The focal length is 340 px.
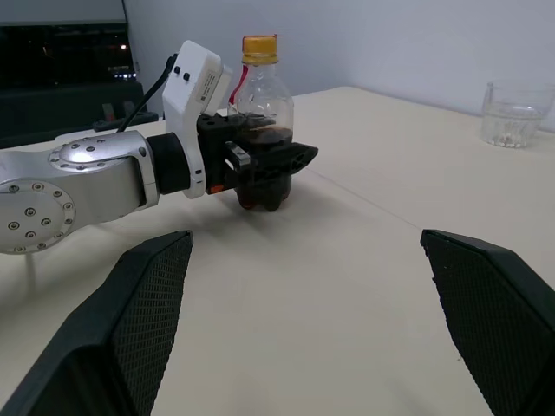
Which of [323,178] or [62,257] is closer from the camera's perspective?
[62,257]

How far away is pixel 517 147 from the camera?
1.587 ft

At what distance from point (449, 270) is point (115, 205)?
23.6 cm

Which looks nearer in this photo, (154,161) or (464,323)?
(464,323)

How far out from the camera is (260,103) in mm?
305

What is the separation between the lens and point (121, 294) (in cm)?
6.4

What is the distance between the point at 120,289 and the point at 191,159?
0.22 metres

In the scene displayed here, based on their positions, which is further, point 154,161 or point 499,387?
point 154,161

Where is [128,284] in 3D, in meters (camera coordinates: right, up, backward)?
(-0.028, -0.015, -0.067)

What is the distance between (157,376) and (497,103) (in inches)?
22.31

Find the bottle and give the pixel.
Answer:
(259, 130)

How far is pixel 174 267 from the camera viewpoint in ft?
0.28

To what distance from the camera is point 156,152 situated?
26.7cm

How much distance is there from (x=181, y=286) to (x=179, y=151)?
19.5 cm

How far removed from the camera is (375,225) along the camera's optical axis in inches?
12.66

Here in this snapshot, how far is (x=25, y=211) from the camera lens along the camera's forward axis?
22.2 centimetres

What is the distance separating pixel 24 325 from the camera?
0.739 ft

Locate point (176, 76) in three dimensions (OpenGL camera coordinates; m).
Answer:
(-0.074, 0.098, -0.259)
